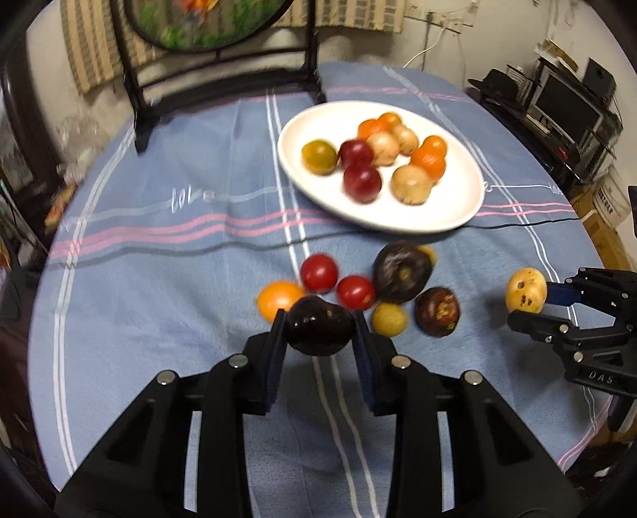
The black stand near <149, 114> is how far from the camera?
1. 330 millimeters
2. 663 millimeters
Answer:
1. 330 millimeters
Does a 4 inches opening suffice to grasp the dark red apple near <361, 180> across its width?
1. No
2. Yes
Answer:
2. Yes
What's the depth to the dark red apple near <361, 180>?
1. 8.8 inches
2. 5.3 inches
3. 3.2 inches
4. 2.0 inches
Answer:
1. 8.8 inches
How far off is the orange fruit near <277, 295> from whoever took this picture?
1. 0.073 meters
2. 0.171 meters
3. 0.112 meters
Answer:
2. 0.171 meters
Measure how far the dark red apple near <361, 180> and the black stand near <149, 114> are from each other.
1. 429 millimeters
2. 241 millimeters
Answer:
1. 429 millimeters
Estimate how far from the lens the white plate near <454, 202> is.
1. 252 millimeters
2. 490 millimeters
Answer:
1. 252 millimeters
